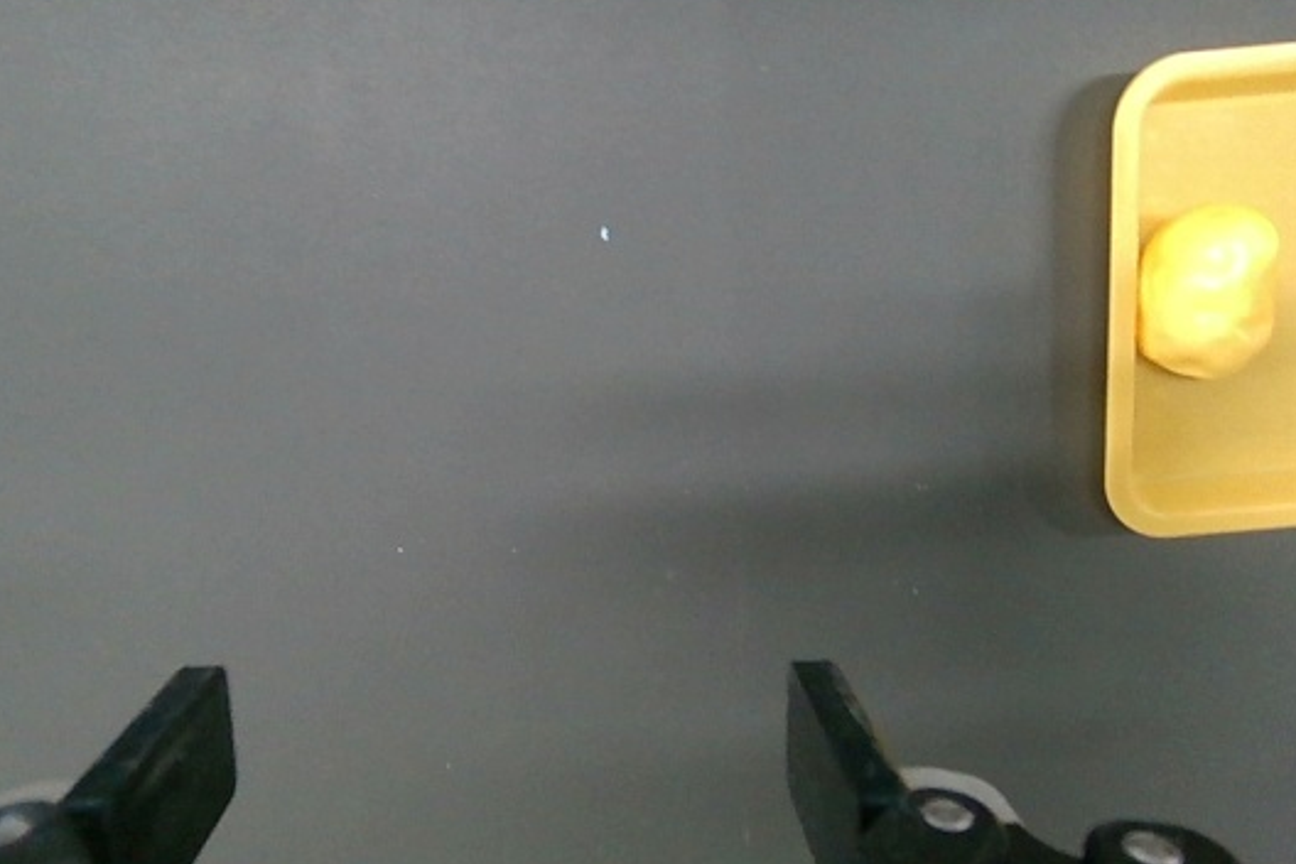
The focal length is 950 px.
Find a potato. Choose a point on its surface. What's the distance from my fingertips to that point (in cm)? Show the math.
Where the fingertips would meet: pixel (512, 726), depth ≈ 16.4 cm
Potato: pixel (1208, 288), depth ≈ 48.5 cm
Forward = object depth - fingertip depth = 48.5 - 16.4 = 32.1 cm
Right of the fingertips ≈ 33.8 cm
Down from the fingertips ≈ -10.2 cm
Total distance = √(forward² + right² + down²) = √(32.1² + 33.8² + (-10.2)²) = 47.7 cm
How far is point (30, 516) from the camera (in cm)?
55.6
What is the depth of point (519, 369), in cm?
54.1
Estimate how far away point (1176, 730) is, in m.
0.587
